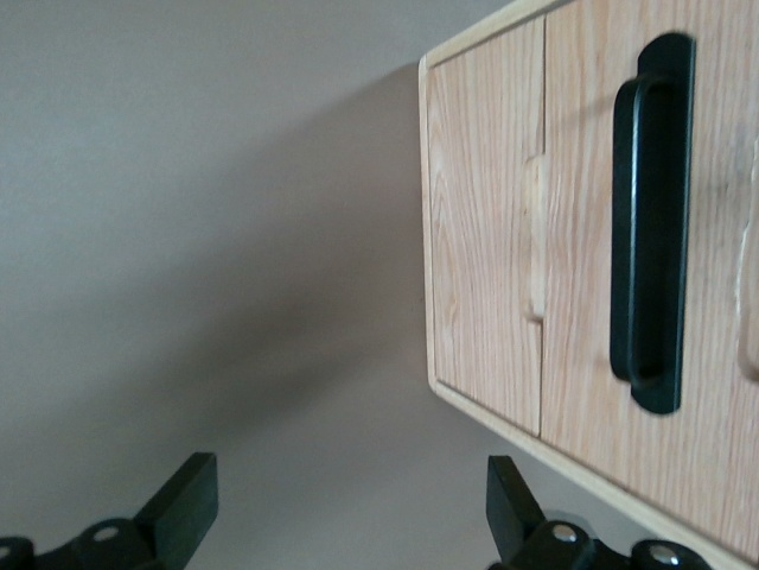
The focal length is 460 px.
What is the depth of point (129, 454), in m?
0.37
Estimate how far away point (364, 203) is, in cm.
44.7
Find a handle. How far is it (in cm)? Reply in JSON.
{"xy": [651, 226], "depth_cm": 25.1}
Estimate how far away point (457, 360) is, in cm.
45.6
